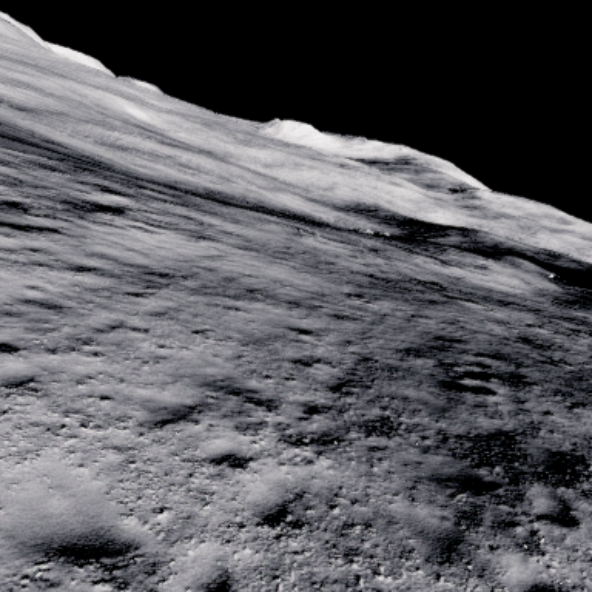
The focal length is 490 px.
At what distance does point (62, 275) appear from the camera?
10884 mm

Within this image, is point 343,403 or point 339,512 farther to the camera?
point 343,403

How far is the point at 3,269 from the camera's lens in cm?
1009

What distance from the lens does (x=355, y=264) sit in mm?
23904

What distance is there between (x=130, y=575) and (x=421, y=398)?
741cm

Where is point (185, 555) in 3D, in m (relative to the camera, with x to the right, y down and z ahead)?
(-1.20, 2.81, 5.06)

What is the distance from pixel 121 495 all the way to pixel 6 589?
157 centimetres

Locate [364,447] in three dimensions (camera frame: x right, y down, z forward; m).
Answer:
(1.08, 2.50, 8.11)

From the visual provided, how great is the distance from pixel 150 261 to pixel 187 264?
128cm

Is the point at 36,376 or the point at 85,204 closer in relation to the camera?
the point at 36,376

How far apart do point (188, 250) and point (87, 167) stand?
12.1m

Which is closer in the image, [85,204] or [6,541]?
[6,541]

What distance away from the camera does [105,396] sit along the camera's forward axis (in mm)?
7092

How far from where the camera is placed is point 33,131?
52.0 m

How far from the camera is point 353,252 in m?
27.6

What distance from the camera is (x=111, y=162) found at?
2157 inches

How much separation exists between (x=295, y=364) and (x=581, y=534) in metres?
5.47

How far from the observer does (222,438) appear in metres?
7.13

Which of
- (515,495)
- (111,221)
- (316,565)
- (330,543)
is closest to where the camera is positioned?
(316,565)

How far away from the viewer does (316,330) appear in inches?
507

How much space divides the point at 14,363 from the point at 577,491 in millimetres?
9377

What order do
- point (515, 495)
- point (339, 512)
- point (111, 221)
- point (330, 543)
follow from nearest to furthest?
point (330, 543)
point (339, 512)
point (515, 495)
point (111, 221)

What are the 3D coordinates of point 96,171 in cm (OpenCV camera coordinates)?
(-1020, -625, 2437)
